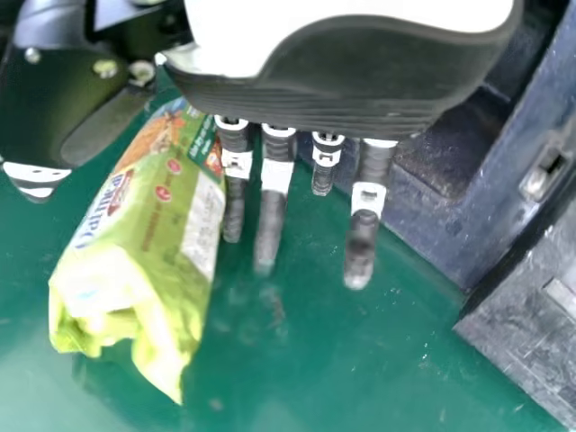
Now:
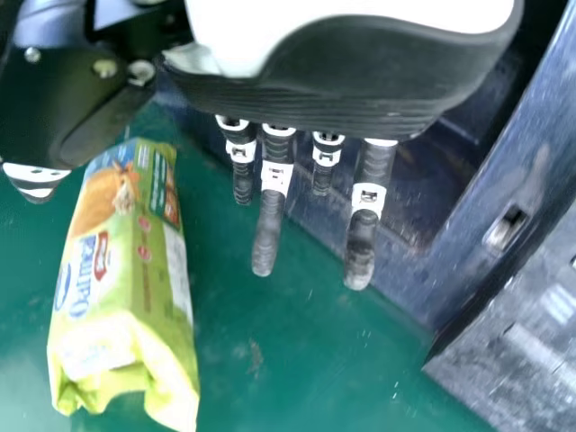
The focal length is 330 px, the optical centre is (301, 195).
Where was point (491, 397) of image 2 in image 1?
[526, 360]
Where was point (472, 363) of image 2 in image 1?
[508, 321]
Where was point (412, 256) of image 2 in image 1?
[444, 207]
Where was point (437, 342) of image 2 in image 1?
[470, 300]
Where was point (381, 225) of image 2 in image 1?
[410, 174]
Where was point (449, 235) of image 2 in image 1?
[483, 183]
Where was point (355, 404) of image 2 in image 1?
[383, 365]
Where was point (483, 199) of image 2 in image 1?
[519, 143]
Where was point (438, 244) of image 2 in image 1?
[472, 193]
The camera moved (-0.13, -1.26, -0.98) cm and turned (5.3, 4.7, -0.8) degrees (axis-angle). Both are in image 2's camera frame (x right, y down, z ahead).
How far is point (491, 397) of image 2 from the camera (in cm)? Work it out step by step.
In image 1: (526, 360)
Lens distortion: too large to triangulate
Depth ≈ 13.7 cm
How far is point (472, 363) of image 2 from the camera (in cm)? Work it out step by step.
In image 1: (508, 321)
Lens distortion: too large to triangulate
Depth ≈ 14.1 cm
